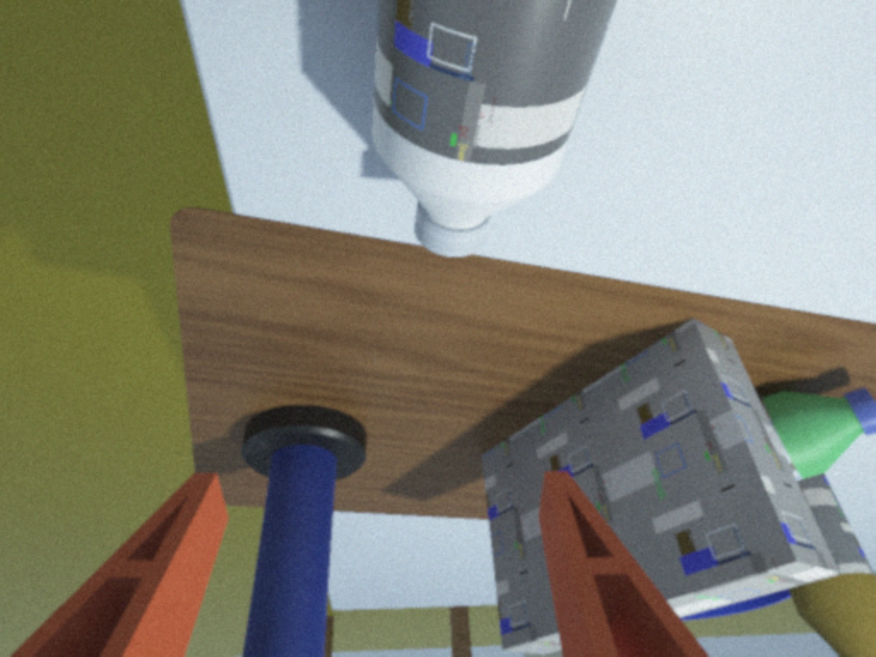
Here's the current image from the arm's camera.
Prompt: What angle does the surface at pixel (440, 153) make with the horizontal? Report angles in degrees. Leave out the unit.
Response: 24

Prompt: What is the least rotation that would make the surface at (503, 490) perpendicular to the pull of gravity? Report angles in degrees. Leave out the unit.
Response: 90

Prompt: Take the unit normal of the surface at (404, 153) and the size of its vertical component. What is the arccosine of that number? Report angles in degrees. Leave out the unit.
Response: 45

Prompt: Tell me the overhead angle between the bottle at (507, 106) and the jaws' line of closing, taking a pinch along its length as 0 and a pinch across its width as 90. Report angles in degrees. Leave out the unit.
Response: 83

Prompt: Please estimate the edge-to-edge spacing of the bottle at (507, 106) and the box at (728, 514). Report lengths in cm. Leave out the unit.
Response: 17.0

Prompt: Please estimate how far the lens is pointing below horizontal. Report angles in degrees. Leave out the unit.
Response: 39

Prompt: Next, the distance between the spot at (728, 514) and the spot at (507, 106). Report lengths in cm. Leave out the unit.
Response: 23.8

